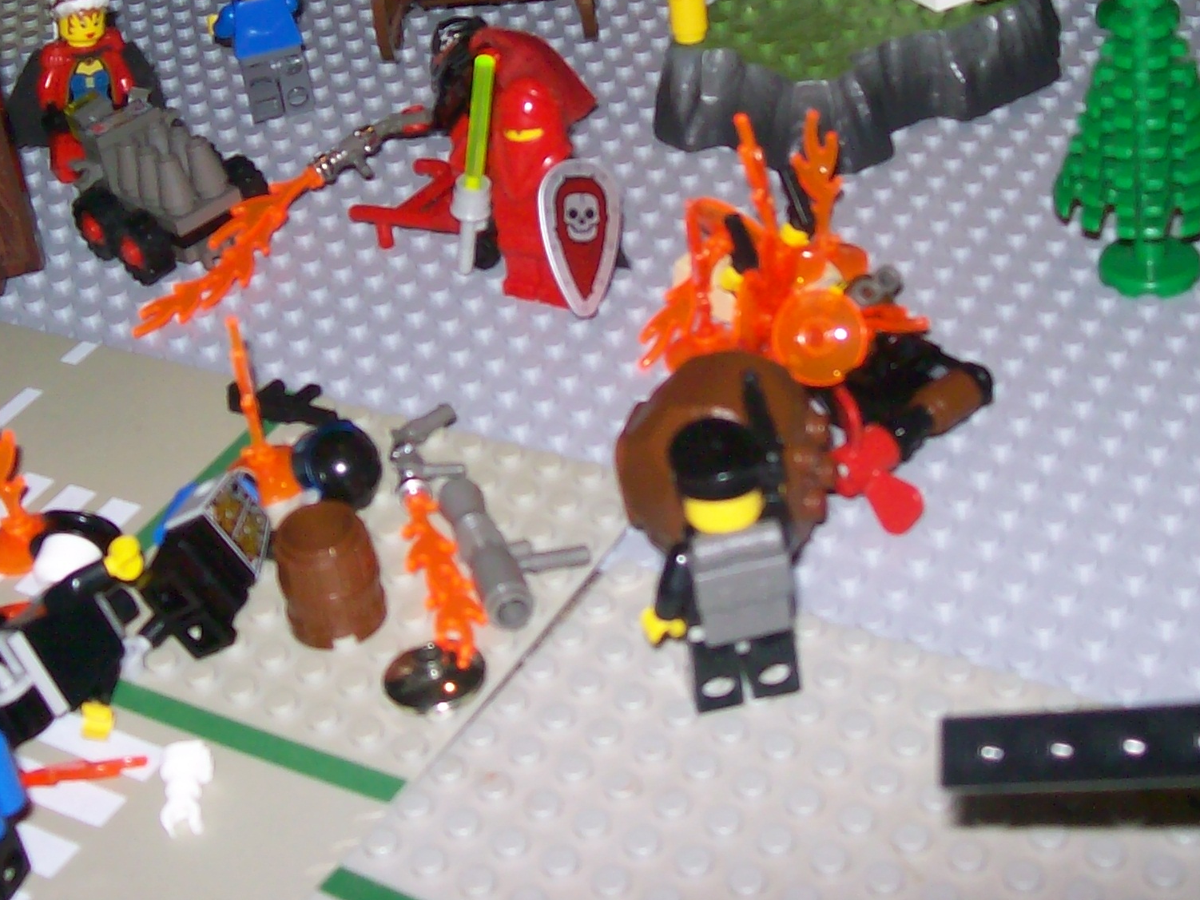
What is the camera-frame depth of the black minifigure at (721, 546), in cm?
31.0
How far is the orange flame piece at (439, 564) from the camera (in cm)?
32.8
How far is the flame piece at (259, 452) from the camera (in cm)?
36.1
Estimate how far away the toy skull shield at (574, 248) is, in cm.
40.4
